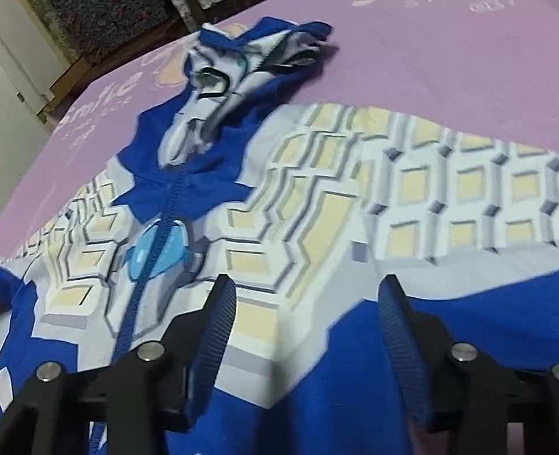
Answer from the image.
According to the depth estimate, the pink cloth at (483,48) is 9 in from the camera.
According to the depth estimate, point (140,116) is 14 in from the camera.
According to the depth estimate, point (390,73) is 11 in from the camera.
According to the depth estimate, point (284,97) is 12 in from the camera.
